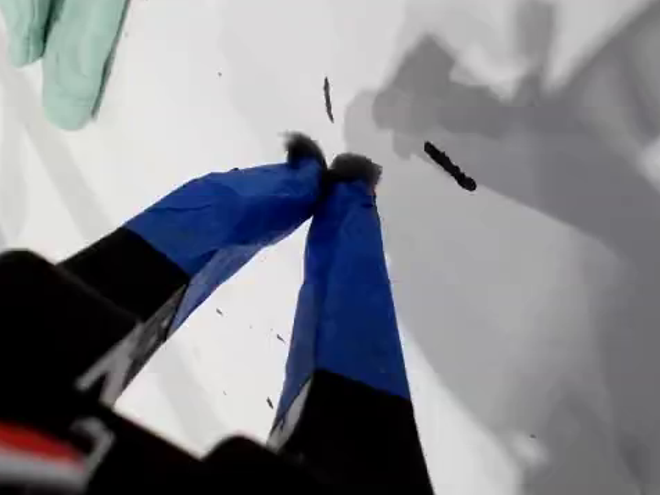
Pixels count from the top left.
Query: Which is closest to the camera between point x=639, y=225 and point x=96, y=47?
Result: point x=639, y=225
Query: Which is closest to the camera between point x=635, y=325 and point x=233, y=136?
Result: point x=635, y=325
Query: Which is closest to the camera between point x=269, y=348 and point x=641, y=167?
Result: point x=641, y=167
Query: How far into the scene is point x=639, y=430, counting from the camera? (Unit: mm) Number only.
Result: 159
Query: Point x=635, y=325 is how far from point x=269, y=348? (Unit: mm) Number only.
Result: 138
